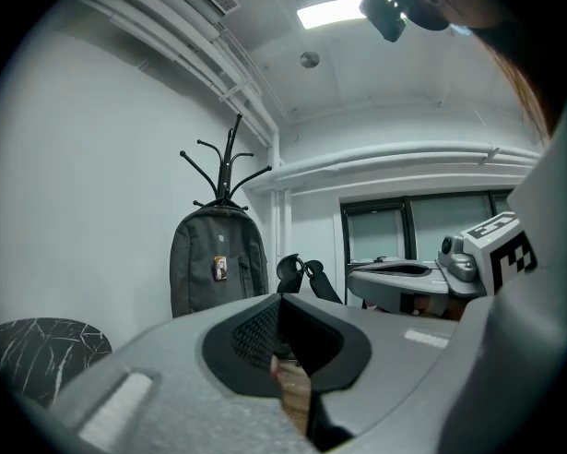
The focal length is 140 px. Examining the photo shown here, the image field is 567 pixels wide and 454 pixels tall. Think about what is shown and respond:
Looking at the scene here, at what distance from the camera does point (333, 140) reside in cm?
164.6

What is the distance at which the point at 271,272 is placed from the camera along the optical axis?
5.915 ft

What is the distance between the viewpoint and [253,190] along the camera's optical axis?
6.224 ft

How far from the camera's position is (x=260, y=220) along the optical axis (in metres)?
2.06

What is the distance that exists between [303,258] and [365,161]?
52.41 inches

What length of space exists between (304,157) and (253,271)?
5.733ft

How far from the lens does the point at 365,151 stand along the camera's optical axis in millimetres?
1107

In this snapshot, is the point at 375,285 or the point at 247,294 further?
the point at 247,294

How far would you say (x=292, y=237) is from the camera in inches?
72.75

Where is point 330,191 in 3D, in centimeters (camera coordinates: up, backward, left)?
(47.3, -176.8, -62.5)

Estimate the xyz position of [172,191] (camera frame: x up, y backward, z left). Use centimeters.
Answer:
(28.1, -90.6, 87.0)

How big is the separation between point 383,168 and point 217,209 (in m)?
1.60

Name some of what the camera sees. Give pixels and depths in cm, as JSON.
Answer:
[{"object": "backpack", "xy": [217, 268], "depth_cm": 37.7}]

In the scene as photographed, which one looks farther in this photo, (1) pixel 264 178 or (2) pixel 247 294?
(1) pixel 264 178

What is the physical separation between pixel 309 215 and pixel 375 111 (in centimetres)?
186.9

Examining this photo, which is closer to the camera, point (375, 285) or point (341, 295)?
point (375, 285)

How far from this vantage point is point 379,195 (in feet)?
5.15

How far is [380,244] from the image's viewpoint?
168.5cm
